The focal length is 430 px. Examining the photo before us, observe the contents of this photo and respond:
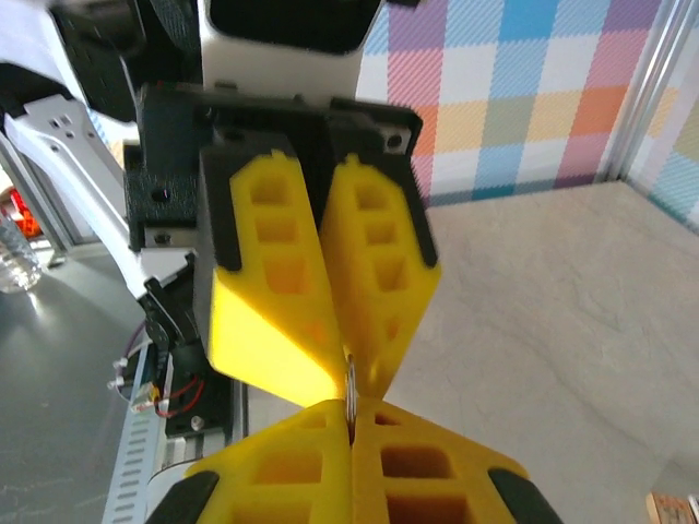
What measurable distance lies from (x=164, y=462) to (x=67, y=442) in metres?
0.115

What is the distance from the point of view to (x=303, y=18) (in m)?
0.117

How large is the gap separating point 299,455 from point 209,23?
11.3cm

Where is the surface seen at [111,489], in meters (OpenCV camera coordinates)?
(-0.227, 0.221, 0.415)

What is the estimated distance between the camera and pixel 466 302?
1.919 ft

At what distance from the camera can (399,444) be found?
71mm

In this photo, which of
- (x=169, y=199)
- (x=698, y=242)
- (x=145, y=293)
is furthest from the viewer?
(x=698, y=242)

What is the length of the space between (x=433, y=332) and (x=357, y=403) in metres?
0.479

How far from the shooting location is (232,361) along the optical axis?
0.344 ft

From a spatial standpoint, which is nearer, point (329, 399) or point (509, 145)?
point (329, 399)

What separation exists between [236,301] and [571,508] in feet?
1.404

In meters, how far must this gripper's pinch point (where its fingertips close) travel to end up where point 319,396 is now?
0.010

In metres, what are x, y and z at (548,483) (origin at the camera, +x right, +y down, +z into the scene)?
(0.193, 0.208, 0.402)

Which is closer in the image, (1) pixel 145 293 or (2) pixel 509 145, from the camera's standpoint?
(1) pixel 145 293

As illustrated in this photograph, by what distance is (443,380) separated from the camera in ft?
1.619

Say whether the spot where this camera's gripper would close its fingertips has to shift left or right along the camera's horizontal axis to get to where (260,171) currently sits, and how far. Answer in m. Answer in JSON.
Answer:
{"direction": "left", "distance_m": 0.023}

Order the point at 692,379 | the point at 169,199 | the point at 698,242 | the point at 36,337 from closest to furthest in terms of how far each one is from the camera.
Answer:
1. the point at 169,199
2. the point at 692,379
3. the point at 36,337
4. the point at 698,242

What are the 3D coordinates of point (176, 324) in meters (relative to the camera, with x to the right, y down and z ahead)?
(-0.162, 0.059, 0.411)

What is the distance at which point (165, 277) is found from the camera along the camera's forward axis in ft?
1.363

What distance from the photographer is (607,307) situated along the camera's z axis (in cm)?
56.6

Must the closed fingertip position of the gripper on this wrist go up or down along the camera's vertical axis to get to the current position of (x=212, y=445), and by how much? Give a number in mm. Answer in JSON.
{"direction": "down", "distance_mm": 155}

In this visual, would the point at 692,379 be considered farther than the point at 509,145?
No

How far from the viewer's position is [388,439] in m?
0.072

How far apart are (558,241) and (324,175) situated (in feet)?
2.113

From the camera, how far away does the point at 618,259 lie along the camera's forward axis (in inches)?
25.15

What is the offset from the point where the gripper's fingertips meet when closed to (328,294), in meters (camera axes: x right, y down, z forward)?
(-0.005, -0.028, 0.008)

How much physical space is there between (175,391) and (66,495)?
13.2 centimetres
